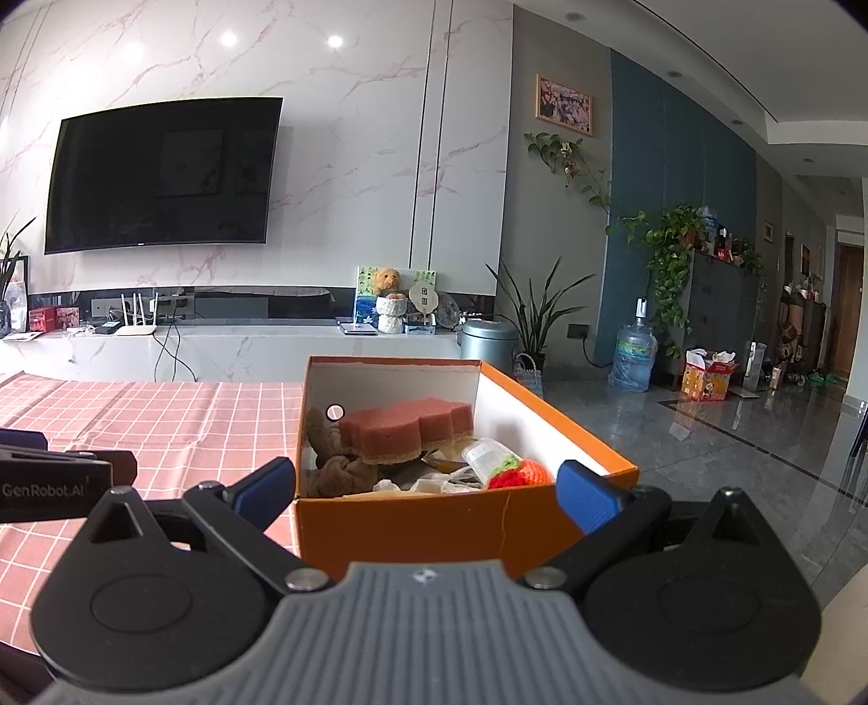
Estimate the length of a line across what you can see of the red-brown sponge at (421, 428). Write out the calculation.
Real span ≈ 12.5 cm
Edges: (342, 444), (472, 418)
Span in the image = sqrt((472 - 342)^2 + (444 - 418)^2) = 133 px
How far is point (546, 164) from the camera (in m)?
2.045
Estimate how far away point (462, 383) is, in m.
0.506
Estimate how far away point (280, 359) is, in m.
1.628
